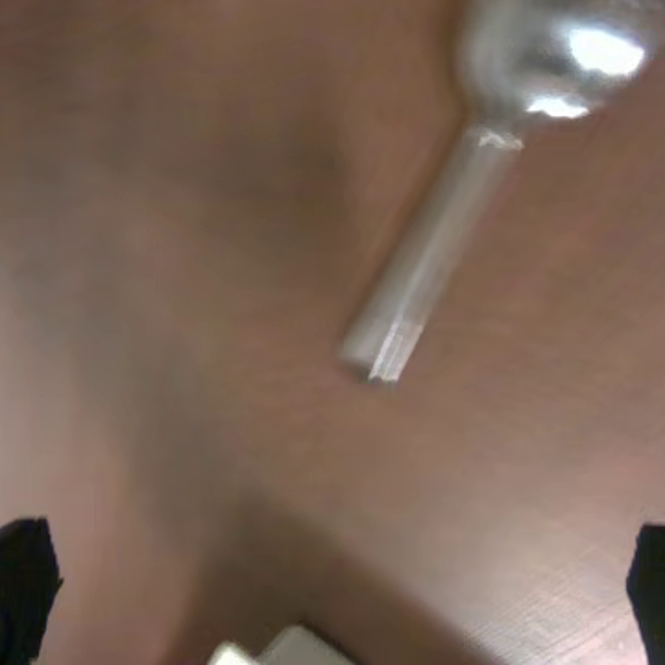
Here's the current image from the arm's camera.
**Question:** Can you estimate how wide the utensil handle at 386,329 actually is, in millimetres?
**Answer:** About 20 mm, judging by the image.

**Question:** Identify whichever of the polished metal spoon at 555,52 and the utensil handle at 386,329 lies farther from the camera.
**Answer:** That would be the utensil handle.

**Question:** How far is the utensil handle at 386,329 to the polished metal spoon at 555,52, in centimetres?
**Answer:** I get 11.4 cm.

